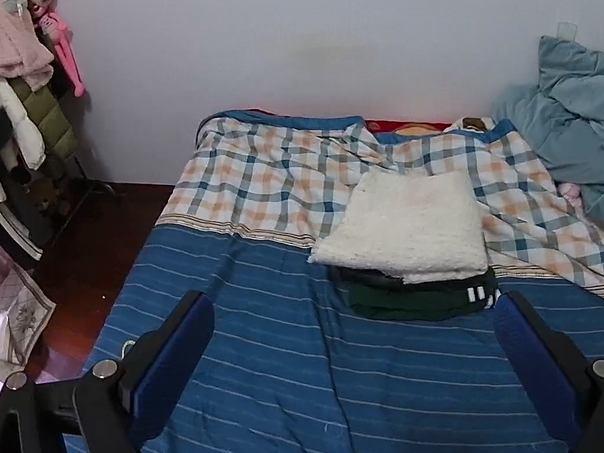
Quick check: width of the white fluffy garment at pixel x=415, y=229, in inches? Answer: Roughly 10.5 in.
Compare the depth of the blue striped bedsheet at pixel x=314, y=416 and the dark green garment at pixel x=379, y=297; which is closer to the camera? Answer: The blue striped bedsheet.
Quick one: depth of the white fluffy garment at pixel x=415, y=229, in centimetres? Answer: Roughly 63.5 cm.
